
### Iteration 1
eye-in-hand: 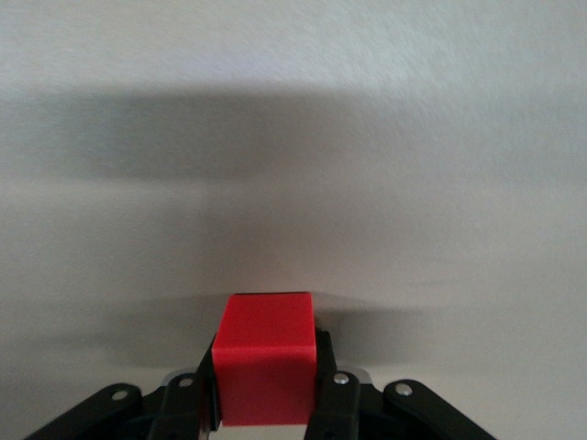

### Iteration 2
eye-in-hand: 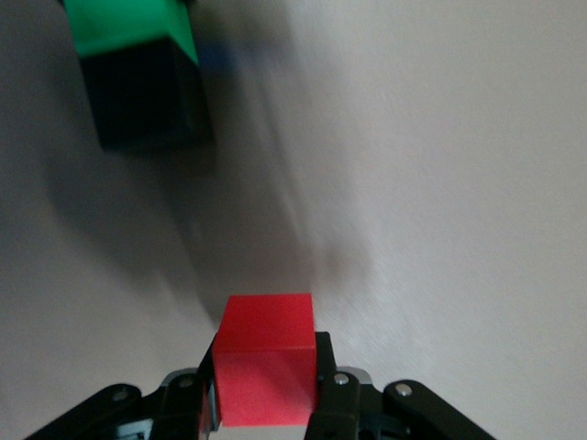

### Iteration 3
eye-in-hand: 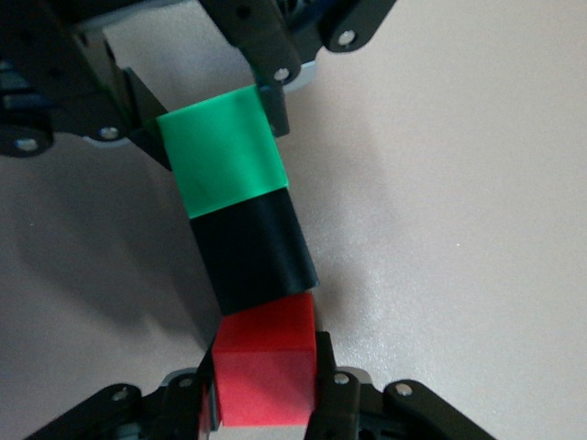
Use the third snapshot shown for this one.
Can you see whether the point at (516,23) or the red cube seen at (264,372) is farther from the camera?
the point at (516,23)
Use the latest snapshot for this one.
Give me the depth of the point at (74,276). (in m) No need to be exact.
0.15 m

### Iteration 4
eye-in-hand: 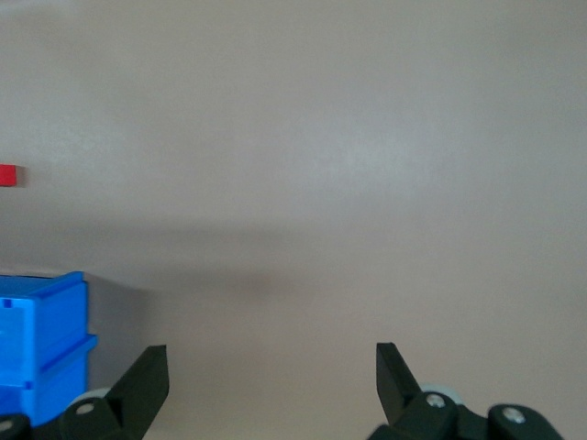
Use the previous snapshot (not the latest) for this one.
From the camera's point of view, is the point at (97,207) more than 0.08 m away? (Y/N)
Y
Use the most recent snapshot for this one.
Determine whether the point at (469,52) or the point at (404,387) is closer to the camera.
the point at (404,387)
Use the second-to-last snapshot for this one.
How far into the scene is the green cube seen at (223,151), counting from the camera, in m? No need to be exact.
0.12 m
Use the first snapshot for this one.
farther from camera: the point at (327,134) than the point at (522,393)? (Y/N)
N
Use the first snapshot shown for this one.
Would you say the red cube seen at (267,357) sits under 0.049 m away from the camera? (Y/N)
N
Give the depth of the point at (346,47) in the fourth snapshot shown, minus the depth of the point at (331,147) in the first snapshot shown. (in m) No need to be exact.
0.44 m
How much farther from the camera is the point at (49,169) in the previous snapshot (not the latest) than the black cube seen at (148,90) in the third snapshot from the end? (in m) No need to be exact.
0.03 m
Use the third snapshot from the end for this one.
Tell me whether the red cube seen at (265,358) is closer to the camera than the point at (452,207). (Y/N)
Y
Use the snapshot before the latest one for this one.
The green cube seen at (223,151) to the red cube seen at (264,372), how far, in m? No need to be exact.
0.08 m
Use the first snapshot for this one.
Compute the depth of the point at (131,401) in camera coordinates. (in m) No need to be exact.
0.11 m
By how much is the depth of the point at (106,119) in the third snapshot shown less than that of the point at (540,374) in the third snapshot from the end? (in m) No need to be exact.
0.08 m
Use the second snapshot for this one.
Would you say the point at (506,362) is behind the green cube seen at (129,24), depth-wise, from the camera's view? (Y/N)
Y
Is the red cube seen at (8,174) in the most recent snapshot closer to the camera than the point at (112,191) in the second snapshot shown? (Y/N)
N
